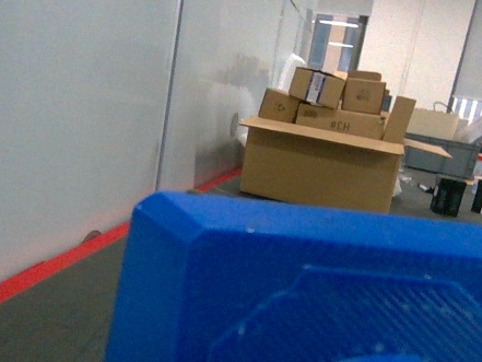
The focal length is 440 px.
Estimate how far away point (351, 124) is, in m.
1.38
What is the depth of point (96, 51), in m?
0.84
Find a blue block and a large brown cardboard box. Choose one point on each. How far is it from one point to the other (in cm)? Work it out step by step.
Blue block: pixel (208, 259), depth ≈ 7.0 cm
Large brown cardboard box: pixel (279, 106), depth ≈ 147.7 cm
Gap across the image ≈ 35.0 cm
Depth gap = 147.7 − 7.0 = 140.7 cm
Straight-line distance = √(gap across the image² + depth gap²) = √(35.0² + 140.7²) = 145.0 cm
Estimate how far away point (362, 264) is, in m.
0.07
